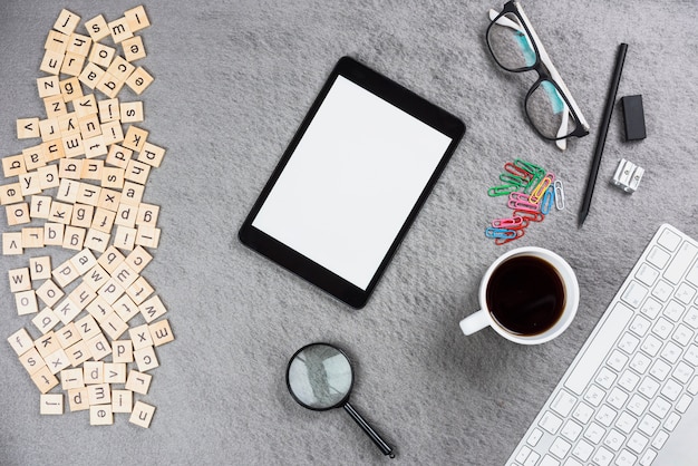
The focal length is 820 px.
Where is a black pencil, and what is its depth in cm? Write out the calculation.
Location: (603, 133)
Edge pixels: (581, 224), (623, 44)
Apparent size = √((623 − 581)² + (224 − 44)²) = 185 px
Actual size ≈ 17.7 cm
Depth = focal length × actual size ÷ apparent size = 820 × 17.7 ÷ 185 = 78.5 cm
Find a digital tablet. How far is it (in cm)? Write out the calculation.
Location: (350, 182)
Edge pixels: (297, 273), (406, 90)
Apparent size = √((406 − 297)² + (273 − 90)²) = 213 px
Actual size ≈ 20.3 cm
Depth = focal length × actual size ÷ apparent size = 820 × 20.3 ÷ 213 = 78.2 cm
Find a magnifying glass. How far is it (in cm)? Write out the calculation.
Location: (326, 384)
Edge pixels: (297, 351), (394, 457)
Apparent size = √((394 − 297)² + (457 − 351)²) = 144 px
Actual size ≈ 13.6 cm
Depth = focal length × actual size ÷ apparent size = 820 × 13.6 ÷ 144 = 77.4 cm
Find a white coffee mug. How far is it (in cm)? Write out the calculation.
Location: (511, 335)
Edge pixels: (462, 329), (575, 277)
Apparent size = √((575 − 462)² + (329 − 277)²) = 124 px
Actual size ≈ 10.9 cm
Depth = focal length × actual size ÷ apparent size = 820 × 10.9 ÷ 124 = 72.1 cm
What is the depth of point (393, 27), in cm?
80.1
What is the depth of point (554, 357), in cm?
78.1
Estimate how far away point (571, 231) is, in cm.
78.9
